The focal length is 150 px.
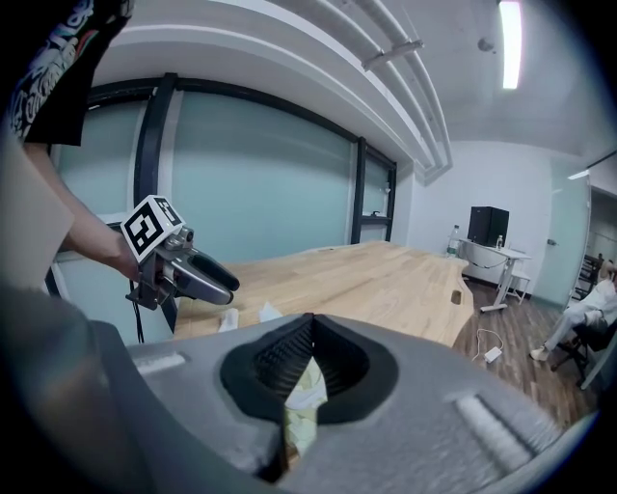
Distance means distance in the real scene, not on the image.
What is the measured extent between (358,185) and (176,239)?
159.5 cm

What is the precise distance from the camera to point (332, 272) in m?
0.562

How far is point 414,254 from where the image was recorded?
0.858 m

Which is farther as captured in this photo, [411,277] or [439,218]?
[439,218]

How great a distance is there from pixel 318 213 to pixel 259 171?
0.624 meters

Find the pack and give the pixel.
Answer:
(301,399)

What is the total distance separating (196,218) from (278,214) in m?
0.565

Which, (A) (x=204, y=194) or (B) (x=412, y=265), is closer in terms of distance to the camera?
(B) (x=412, y=265)

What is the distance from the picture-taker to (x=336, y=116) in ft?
3.298

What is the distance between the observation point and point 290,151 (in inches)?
40.11

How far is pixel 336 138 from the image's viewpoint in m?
1.259

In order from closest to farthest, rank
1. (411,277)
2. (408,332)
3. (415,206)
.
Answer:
1. (408,332)
2. (411,277)
3. (415,206)

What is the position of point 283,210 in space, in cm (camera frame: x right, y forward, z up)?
(-21.3, 110.3, 25.1)

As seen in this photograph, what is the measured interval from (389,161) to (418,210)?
137.8 centimetres

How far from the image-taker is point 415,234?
2.633 m

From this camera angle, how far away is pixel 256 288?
42.1cm

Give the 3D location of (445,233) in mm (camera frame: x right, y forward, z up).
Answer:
(2528, 2167, 172)

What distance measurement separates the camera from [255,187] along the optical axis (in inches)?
36.81
